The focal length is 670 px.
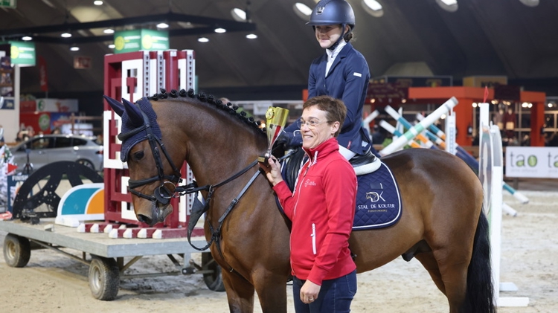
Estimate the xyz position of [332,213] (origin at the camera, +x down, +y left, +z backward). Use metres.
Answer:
(0.20, -0.19, -2.39)

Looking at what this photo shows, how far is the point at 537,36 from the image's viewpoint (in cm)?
2200

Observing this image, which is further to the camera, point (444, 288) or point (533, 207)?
point (533, 207)

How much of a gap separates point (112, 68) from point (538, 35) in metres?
18.8

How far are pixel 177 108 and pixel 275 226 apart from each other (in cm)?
78

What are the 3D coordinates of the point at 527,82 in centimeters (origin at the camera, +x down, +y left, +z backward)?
(-261, -878, -2367)

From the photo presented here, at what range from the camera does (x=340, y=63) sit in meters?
3.35

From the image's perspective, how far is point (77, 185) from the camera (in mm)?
7262

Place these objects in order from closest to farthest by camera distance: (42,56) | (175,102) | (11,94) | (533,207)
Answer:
(175,102)
(533,207)
(11,94)
(42,56)

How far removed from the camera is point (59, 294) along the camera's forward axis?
19.1 ft

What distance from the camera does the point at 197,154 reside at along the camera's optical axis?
11.1 ft

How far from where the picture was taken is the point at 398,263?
7.57 m

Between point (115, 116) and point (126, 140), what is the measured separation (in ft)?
9.52

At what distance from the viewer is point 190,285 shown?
249 inches

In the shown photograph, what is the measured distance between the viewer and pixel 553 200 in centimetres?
1450

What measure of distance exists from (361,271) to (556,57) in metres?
21.7

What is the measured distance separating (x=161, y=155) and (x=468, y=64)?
75.2 feet

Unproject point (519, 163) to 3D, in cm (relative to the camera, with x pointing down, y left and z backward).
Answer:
(18, -587, -1631)

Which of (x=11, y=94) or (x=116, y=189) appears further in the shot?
(x=11, y=94)

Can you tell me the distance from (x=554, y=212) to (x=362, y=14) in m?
13.2

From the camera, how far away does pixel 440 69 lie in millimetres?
25031

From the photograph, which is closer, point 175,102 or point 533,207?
point 175,102

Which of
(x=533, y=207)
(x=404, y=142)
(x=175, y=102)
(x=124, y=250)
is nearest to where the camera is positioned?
(x=175, y=102)
